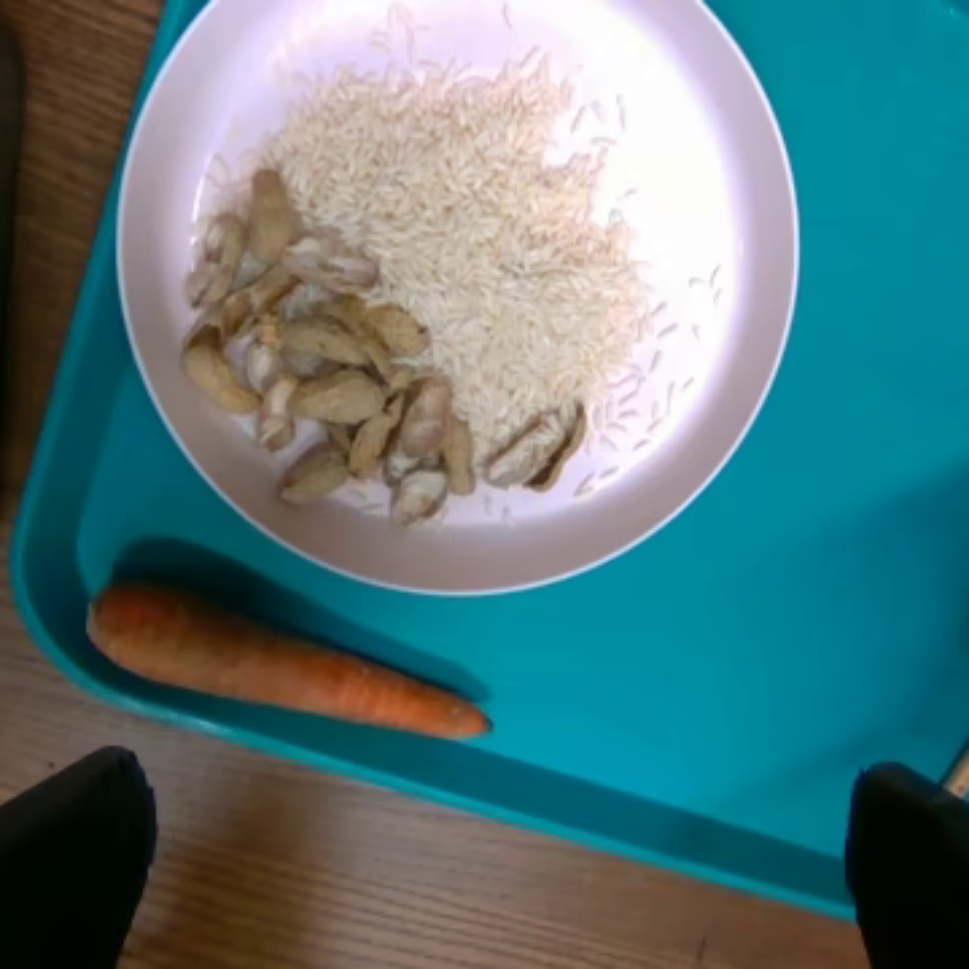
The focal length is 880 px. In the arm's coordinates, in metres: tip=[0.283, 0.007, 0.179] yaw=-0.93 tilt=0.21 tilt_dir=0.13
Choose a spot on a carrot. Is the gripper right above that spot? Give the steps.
Carrot: at (187, 644)
Spot straight below the gripper: (439, 447)
Error right in the image ≈ -0.075 m
Error up in the image ≈ -0.057 m
Image right, in the arm's axes = (cos(yaw), sin(yaw)) = (cos(-0.93), sin(-0.93)) = (0.598, -0.802)
Image up, in the arm's axes = (-sin(yaw), cos(yaw)) = (0.802, 0.598)
Move = error right × image right + error up × image up = -0.075 × (0.598, -0.802) + (-0.057) × (0.802, 0.598) = (-0.091, 0.026) m
New position = tip + move = (0.283, 0.007) + (-0.091, 0.026) = (0.192, 0.033) m
Length of the move = √((-0.091)² + 0.026²) = 0.095 m
Lined up (within 0.02 m)? 0.095 ≥ 0.02, so no
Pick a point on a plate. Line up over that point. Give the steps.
Plate: at (647, 57)
Spot straight below the gripper: (439, 447)
Error right in the image ≈ 0.058 m
Error up in the image ≈ 0.108 m
Image right, in the arm's axes = (cos(yaw), sin(yaw)) = (cos(-0.93), sin(-0.93)) = (0.598, -0.802)
Image up, in the arm's axes = (-sin(yaw), cos(yaw)) = (0.802, 0.598)
Move = error right × image right + error up × image up = 0.058 × (0.598, -0.802) + 0.108 × (0.802, 0.598) = (0.121, 0.018) m
New position = tip + move = (0.283, 0.007) + (0.121, 0.018) = (0.404, 0.025) m
Length of the move = √(0.121² + 0.018²) = 0.122 m
Already lined up (within 0.02 m)? 0.122 ≥ 0.02, so no
